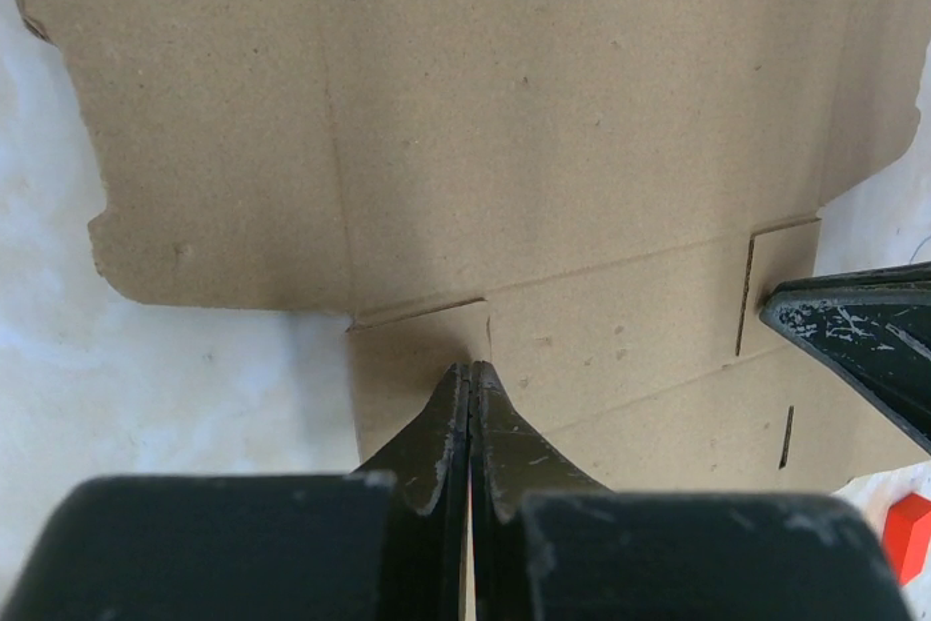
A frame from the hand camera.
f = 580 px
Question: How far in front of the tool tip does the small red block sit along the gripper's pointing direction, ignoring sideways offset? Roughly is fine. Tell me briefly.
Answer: Roughly 3 centimeters ahead of the tips.

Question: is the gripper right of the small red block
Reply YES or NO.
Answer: NO

